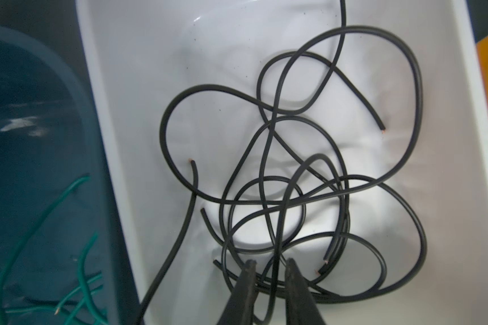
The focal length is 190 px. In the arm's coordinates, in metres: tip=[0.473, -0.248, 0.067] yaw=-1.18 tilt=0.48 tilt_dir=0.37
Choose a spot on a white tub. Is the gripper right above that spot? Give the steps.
White tub: pixel (132, 118)
Going straight down, the gripper lands at: (265, 236)
Gap right in the picture ≈ -0.064 m
Gap up in the picture ≈ 0.072 m
Picture right, in the arm's axes = (cos(yaw), sin(yaw)) = (cos(-1.18), sin(-1.18)) = (0.381, -0.925)
Picture up, in the arm's axes = (-sin(yaw), cos(yaw)) = (0.925, 0.381)
Move = gap right · picture right + gap up · picture up = -0.064 · (0.381, -0.925) + 0.072 · (0.925, 0.381) = (0.042, 0.087) m
Goal = tip + move = (0.473, -0.248) + (0.042, 0.087) = (0.515, -0.161) m
Distance to move = √(0.042² + 0.087²) = 0.097 m
Lined up (within 0.02 m)? 0.097 ≥ 0.02, so no
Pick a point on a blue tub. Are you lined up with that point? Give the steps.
Blue tub: pixel (44, 103)
Going straight down, the gripper lands at: (265, 236)
Gap right in the picture ≈ -0.155 m
Gap up in the picture ≈ 0.092 m
Picture right, in the arm's axes = (cos(yaw), sin(yaw)) = (cos(-1.18), sin(-1.18)) = (0.381, -0.925)
Picture up, in the arm's axes = (-sin(yaw), cos(yaw)) = (0.925, 0.381)
Move = gap right · picture right + gap up · picture up = -0.155 · (0.381, -0.925) + 0.092 · (0.925, 0.381) = (0.026, 0.178) m
Goal = tip + move = (0.473, -0.248) + (0.026, 0.178) = (0.499, -0.070) m
Distance to move = √(0.026² + 0.178²) = 0.180 m
Lined up (within 0.02 m)? 0.180 ≥ 0.02, so no
